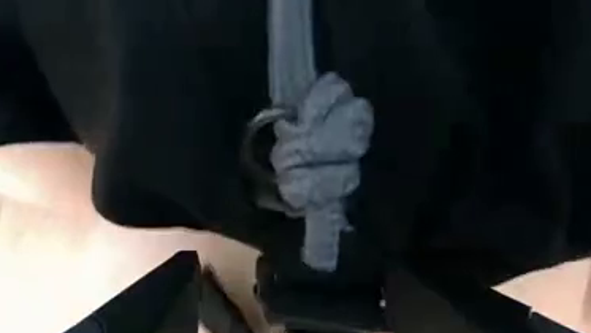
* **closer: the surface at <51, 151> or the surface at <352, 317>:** the surface at <352, 317>
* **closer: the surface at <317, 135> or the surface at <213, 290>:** the surface at <317, 135>
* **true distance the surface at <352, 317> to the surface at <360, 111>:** 2in
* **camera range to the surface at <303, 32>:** 3in
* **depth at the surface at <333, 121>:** 3in
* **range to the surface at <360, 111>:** 3in
